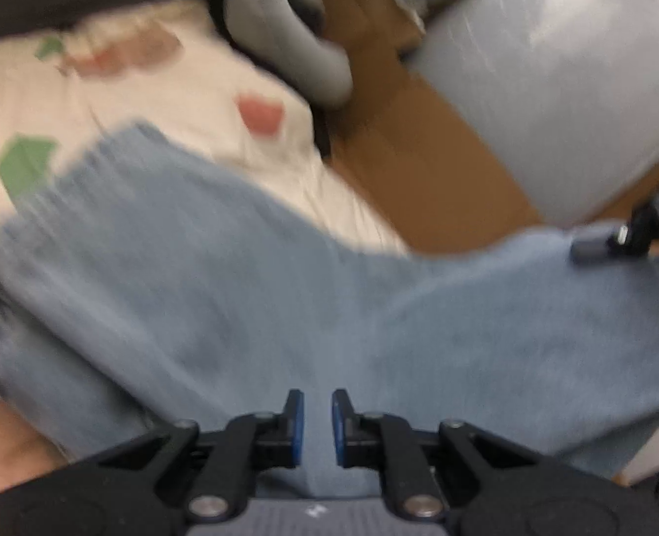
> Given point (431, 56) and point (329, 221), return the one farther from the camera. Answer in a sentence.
Given point (431, 56) and point (329, 221), the farther one from the lens is point (431, 56).
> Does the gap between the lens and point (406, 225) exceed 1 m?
no
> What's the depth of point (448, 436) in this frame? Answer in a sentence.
As far as I can tell, point (448, 436) is 0.084 m from the camera.
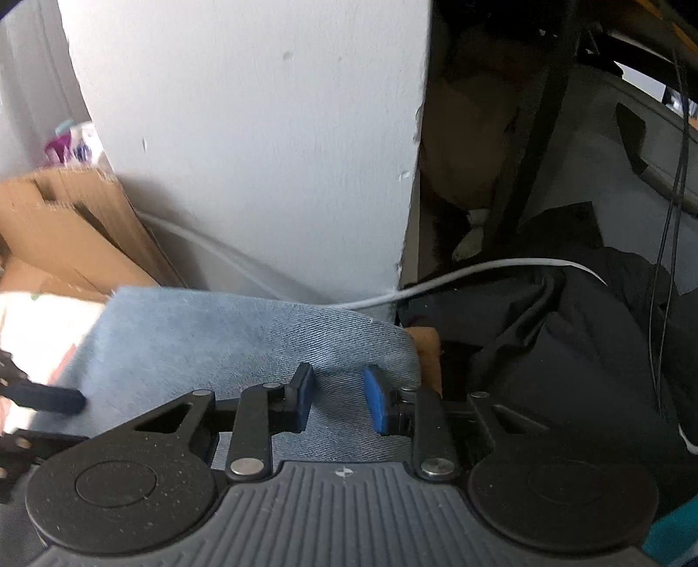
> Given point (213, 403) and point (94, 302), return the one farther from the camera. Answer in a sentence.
Given point (213, 403) and point (94, 302), the farther one from the lens is point (94, 302).
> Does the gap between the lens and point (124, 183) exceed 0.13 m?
yes
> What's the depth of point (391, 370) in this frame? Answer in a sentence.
As far as I can tell, point (391, 370) is 0.157 m from the camera.
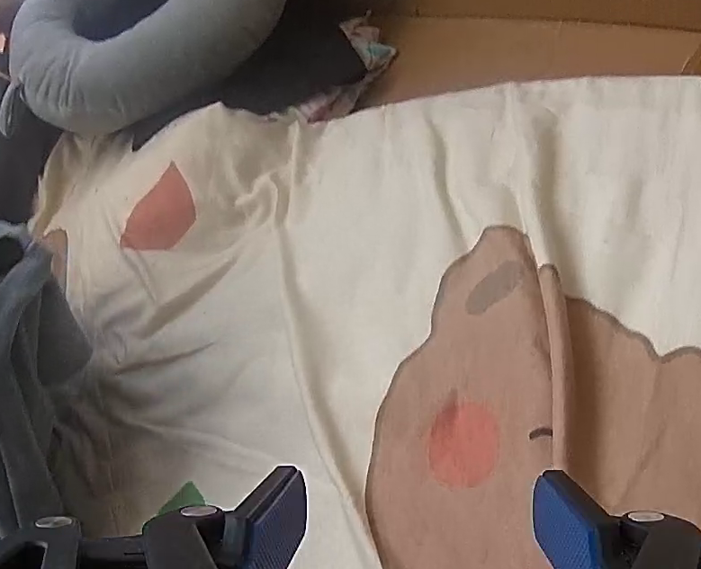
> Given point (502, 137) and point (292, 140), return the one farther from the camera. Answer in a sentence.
Given point (502, 137) and point (292, 140), the farther one from the lens is point (292, 140).
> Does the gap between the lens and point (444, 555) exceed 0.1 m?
yes
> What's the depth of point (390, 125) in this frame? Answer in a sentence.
As far as I can tell, point (390, 125) is 0.434 m from the camera.
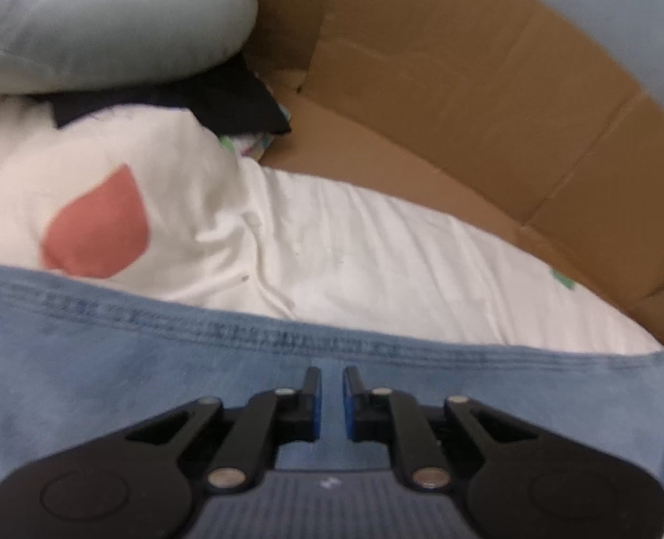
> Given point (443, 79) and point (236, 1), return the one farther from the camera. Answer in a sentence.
Given point (443, 79) and point (236, 1), the farther one from the lens is point (443, 79).
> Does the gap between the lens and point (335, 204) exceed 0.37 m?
no
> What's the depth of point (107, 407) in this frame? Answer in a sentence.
As far as I can tell, point (107, 407) is 0.134 m from the camera.
